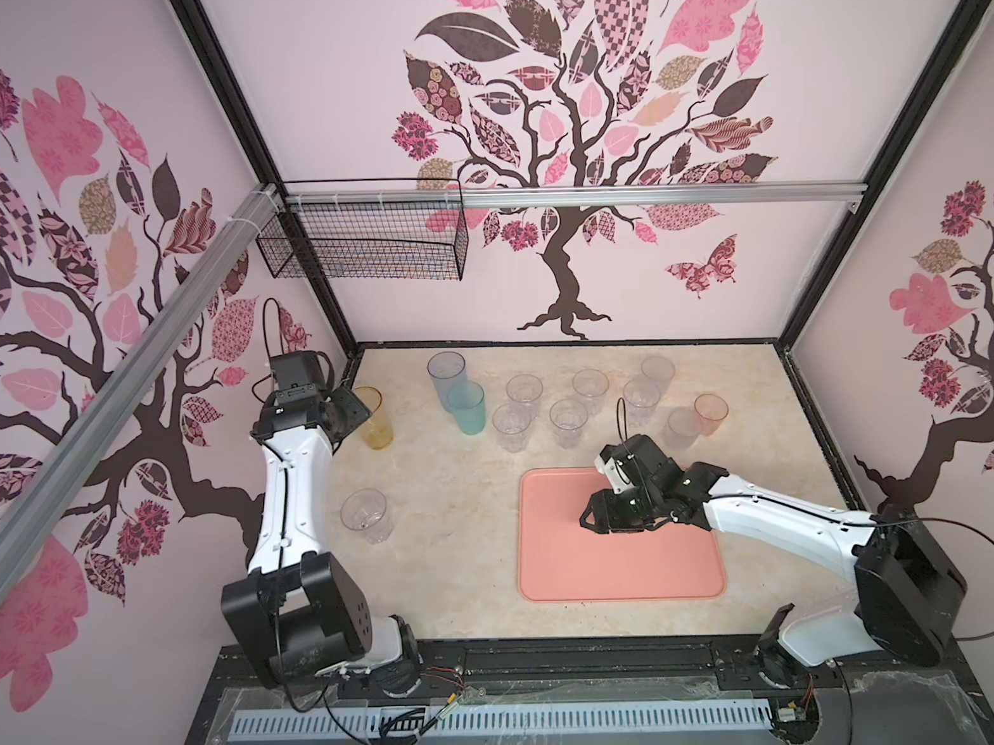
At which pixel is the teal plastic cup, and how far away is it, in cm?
(467, 400), 108.3 cm
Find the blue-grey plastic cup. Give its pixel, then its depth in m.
(446, 369), 1.043 m
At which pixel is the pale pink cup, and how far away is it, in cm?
(683, 428), 105.1 cm
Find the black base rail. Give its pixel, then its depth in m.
(253, 694), 0.748 m
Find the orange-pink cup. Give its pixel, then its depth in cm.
(711, 409), 100.6 cm
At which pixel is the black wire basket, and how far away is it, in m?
(427, 240), 0.811 m
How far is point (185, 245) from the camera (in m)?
0.709
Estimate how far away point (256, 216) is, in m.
0.825
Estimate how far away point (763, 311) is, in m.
1.231
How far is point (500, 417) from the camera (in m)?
1.020
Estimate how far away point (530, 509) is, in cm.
93.3
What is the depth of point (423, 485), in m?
0.974
